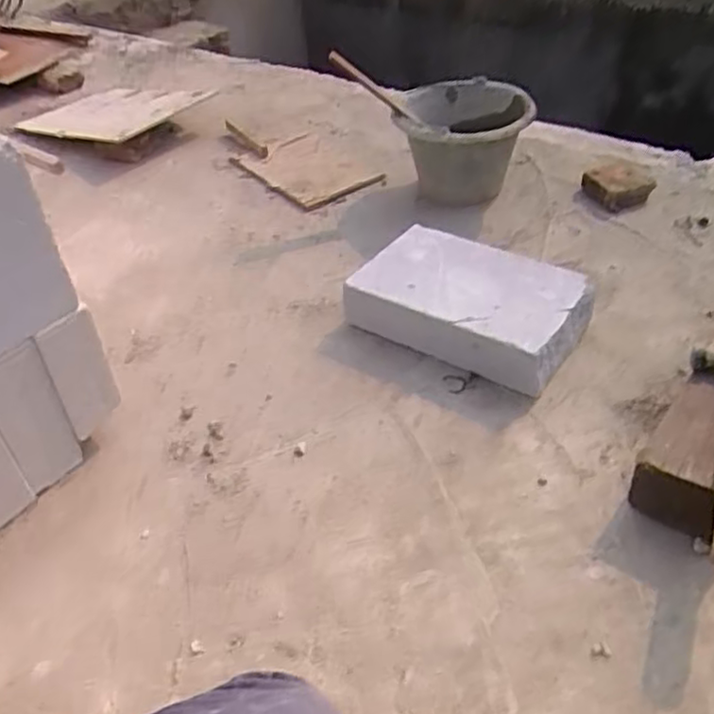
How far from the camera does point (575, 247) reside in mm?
1174

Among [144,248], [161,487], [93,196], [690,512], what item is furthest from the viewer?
[93,196]

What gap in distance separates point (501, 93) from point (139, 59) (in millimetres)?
1111

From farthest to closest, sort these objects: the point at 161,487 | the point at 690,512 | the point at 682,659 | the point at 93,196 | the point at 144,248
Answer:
the point at 93,196, the point at 144,248, the point at 161,487, the point at 690,512, the point at 682,659

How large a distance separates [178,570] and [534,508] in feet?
1.31

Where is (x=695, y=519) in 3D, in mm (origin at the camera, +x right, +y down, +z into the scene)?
(358, 172, 745)

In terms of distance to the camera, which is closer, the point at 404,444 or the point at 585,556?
the point at 585,556

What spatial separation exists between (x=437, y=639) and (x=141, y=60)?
5.747ft

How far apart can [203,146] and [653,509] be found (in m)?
1.16

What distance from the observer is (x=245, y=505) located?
32.17 inches

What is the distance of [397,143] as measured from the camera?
1420 mm

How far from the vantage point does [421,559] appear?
0.76 metres

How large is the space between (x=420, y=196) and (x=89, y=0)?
1.68 metres

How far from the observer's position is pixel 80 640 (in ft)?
2.27

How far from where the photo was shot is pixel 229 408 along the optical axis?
0.95 metres

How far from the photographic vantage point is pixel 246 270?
117.6 centimetres

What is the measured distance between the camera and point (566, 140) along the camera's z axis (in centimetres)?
147.9

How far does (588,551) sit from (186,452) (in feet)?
1.61

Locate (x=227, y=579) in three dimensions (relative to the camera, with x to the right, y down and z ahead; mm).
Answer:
(-138, 237, 751)

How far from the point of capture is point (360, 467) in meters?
0.86

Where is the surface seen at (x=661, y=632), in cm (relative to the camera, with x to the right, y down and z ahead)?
(29.5, 26.6, 68.2)

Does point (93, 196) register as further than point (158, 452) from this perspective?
Yes

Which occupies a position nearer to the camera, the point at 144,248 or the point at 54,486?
the point at 54,486
